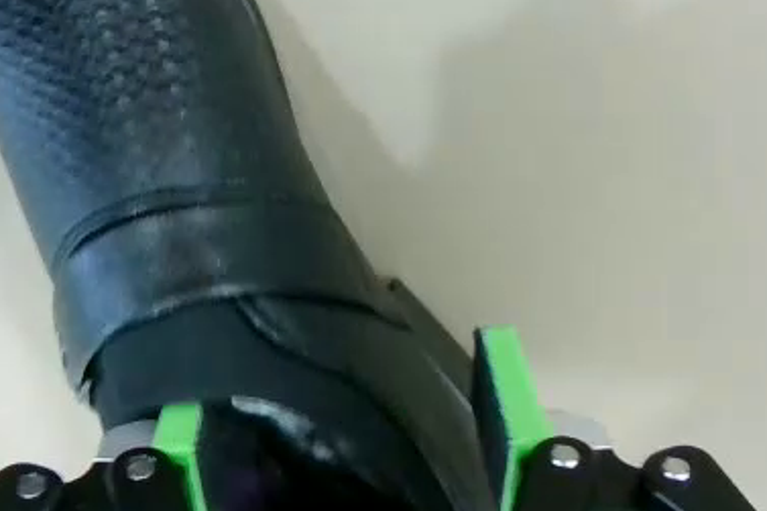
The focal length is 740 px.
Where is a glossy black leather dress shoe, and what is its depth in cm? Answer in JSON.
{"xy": [212, 277], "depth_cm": 14.7}
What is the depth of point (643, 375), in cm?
22.4
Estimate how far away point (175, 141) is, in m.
0.163
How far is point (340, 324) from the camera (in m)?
0.144
